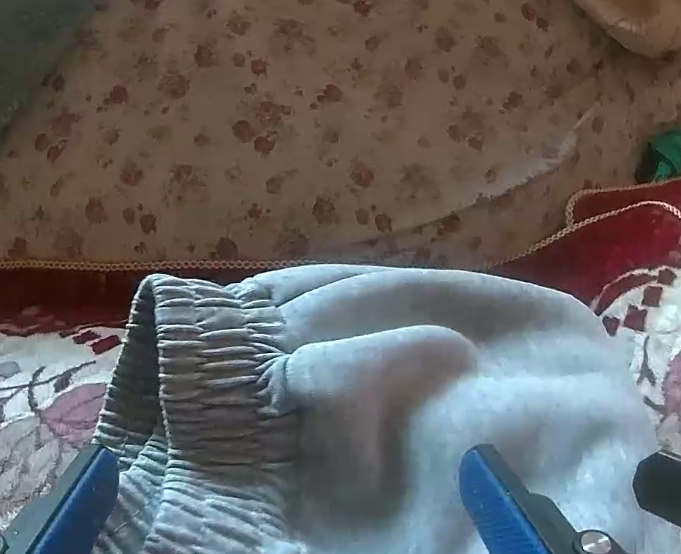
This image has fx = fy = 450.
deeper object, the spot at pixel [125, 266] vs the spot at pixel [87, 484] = The spot at pixel [125, 266].
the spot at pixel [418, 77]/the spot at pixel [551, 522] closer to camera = The spot at pixel [551, 522].
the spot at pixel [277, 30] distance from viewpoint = 18.5 inches.
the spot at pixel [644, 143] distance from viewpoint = 22.1 inches.
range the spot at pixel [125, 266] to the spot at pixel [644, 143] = 29.7 inches.
